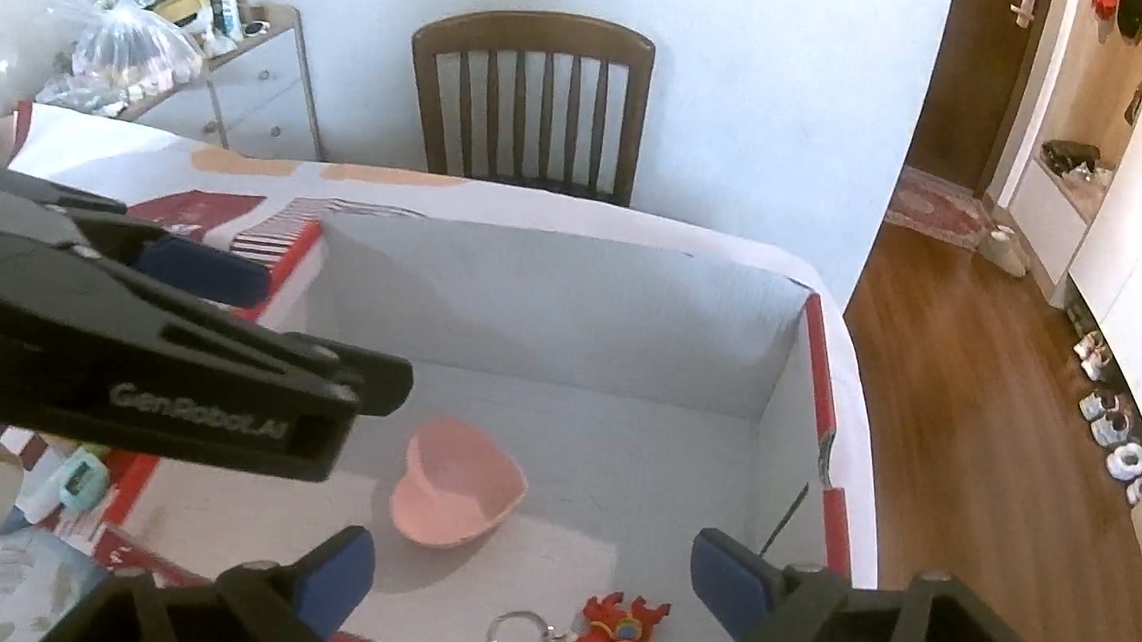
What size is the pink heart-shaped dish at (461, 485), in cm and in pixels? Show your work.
Actual span ≈ 6.4 cm
Opposite edges: (407, 448), (492, 530)
Span in the image = sqrt((492 - 407)^2 + (530 - 448)^2) = 118 px
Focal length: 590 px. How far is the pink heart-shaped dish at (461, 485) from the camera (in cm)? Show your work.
Distance = focal length * actual span / span in the image = 590 * 6.4 / 118 = 32.0 cm
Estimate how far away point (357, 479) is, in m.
0.326
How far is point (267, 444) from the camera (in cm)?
10.0
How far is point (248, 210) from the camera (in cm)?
52.0
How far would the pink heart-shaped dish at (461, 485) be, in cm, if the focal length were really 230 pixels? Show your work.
Distance = focal length * actual span / span in the image = 230 * 6.4 / 118 = 12.5 cm
